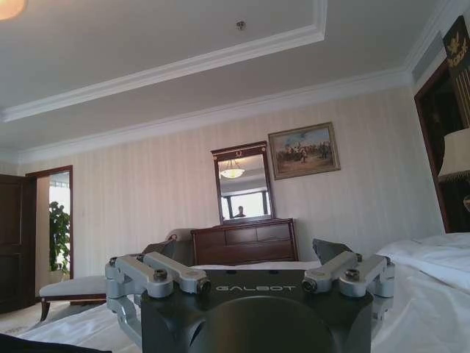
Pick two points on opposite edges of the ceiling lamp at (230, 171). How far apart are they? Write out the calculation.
Physical size ≈ 22.1 cm
Edge pixels: (225, 177), (238, 164)
Size in the image = √((238 - 225)² + (177 - 164)²) = 18 px
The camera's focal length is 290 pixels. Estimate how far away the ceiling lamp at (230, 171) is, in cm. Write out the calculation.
Distance = focal length × physical size / size in the image = 290 × 22.1 / 18 = 356.1 cm
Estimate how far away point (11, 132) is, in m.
3.807
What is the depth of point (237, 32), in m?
2.602
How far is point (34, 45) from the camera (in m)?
2.463
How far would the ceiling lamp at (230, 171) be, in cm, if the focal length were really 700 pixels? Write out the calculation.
Distance = focal length × physical size / size in the image = 700 × 22.1 / 18 = 859.4 cm
